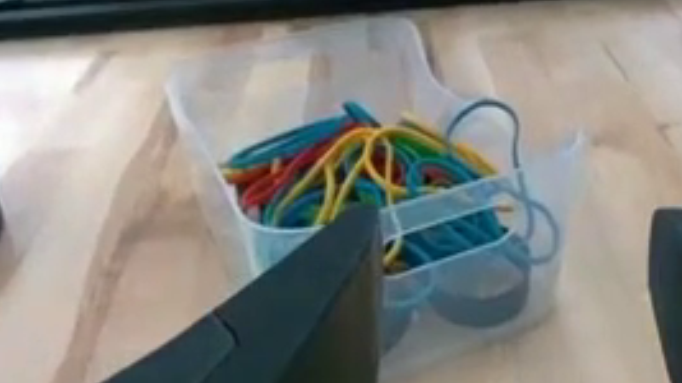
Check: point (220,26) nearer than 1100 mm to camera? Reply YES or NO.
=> YES.
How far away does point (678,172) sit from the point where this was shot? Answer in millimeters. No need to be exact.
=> 359 mm.
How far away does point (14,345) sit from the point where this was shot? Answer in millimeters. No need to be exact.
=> 325 mm.
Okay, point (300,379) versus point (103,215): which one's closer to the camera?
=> Point (300,379).
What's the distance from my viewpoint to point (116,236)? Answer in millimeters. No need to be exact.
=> 371 mm.
